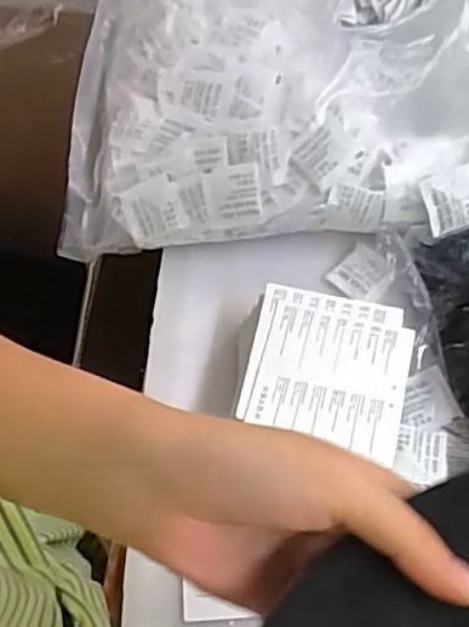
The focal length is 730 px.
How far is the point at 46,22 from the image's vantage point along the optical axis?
36.10 inches

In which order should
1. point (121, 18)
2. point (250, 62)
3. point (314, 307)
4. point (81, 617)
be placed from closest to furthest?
1. point (81, 617)
2. point (314, 307)
3. point (250, 62)
4. point (121, 18)

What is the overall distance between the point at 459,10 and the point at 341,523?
1.488 feet

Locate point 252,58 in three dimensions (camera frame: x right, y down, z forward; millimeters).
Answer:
(14, -173, 527)

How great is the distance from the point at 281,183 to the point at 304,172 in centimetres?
1.7

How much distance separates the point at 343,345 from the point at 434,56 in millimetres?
230

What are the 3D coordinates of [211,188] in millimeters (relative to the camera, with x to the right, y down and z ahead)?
(-15, -83, 513)

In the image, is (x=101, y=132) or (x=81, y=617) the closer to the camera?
(x=81, y=617)

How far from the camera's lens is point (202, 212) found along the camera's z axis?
0.516m

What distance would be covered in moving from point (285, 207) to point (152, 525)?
0.307 meters

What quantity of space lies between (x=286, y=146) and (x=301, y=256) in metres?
0.080

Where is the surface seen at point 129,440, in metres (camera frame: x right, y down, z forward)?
(-0.036, 0.044, 0.248)

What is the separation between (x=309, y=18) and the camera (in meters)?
0.561

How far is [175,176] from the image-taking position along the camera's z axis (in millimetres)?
520

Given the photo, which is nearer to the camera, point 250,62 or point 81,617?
point 81,617

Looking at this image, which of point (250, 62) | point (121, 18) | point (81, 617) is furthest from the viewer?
point (121, 18)

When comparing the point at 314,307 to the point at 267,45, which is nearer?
the point at 314,307

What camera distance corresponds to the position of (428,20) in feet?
1.764

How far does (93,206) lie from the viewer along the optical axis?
1.797 feet

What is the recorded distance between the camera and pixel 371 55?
523 mm

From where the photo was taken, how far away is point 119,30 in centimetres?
59.4

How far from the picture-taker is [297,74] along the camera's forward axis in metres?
0.540

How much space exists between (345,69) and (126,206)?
0.583ft
